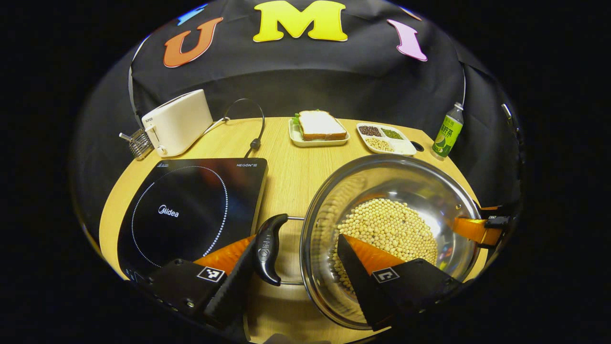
Would you say the surface at (227, 139) is behind the pot handle at (268, 248), depth-wise, from the camera's view?
a: Yes
b: No
-> a
What's the camera-distance offset of the surface at (285, 269) beyond the surface at (254, 254)?
a: 4.5 centimeters
b: 2.1 centimeters
c: 3.1 centimeters
-> a
Compute the depth of the surface at (261, 154) in camera coordinates.
a: 32.2 centimeters
b: 22.2 centimeters
-> a
Tell me the distance from the viewpoint to the surface at (386, 274).
a: 2.3 centimeters
b: 6.3 centimeters
c: 1.4 centimeters
d: 3.8 centimeters
-> b
Of the two, the surface at (226, 193) and the surface at (348, 77), which is closest to the camera?
a: the surface at (226, 193)
b: the surface at (348, 77)
-> a
